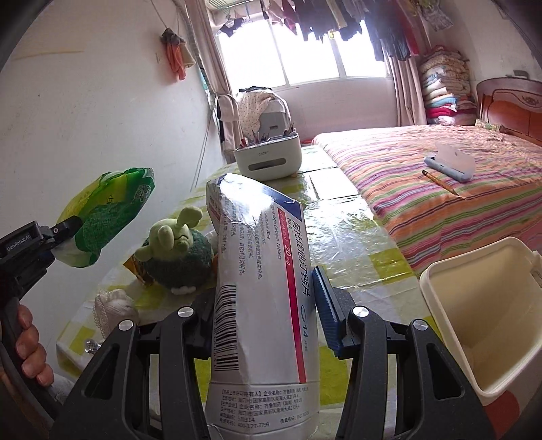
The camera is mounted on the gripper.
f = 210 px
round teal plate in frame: N
striped bed position in the image: <440, 175>
lens-to-green plush toy at <176, 250> distance: 23.6 cm
pixel <329, 144> z-depth: 106.5 cm
